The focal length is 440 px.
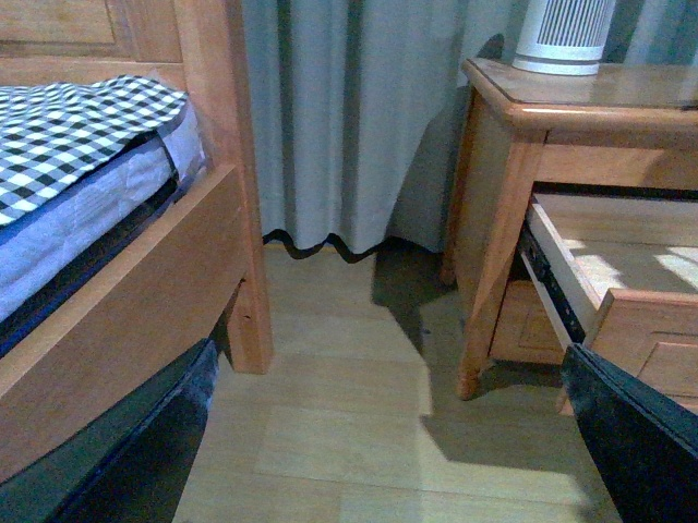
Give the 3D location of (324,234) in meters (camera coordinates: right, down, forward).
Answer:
(-0.062, -0.085, 1.121)

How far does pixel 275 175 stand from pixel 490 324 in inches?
24.21

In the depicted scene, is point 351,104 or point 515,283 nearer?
point 515,283

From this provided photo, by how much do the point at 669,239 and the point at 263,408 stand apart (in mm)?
613

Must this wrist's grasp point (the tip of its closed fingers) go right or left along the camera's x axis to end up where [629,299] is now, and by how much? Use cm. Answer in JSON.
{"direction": "right", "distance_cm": 18.6}

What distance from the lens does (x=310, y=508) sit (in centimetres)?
56.8

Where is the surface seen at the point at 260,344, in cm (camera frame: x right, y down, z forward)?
(-14.7, 12.8, 72.3)

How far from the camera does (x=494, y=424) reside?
67.8 cm

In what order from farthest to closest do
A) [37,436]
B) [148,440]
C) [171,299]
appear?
[171,299], [37,436], [148,440]

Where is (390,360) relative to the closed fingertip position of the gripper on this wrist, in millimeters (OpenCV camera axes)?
(69, 148, 699)

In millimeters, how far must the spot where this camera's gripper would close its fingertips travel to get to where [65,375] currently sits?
258

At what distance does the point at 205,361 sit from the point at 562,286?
39.3 cm

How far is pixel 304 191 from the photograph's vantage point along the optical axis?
1003 mm

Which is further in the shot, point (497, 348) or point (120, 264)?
point (497, 348)

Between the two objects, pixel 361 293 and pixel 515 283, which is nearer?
pixel 515 283

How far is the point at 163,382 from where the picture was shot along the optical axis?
81 millimetres

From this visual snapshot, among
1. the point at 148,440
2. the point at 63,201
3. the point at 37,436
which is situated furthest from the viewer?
the point at 63,201

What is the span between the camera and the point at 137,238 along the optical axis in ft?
1.255

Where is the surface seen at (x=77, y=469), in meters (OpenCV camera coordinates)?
(-0.039, 0.029, 0.062)

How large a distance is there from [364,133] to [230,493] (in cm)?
70.0

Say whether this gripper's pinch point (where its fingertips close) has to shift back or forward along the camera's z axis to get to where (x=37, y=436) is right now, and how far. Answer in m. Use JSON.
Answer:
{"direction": "forward", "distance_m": 0.151}

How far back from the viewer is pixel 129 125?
0.390m

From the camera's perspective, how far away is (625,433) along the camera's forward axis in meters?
0.080

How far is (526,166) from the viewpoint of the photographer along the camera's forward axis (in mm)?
497

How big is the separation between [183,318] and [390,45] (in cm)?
66.6

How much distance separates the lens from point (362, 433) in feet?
2.186

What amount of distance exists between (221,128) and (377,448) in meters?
0.495
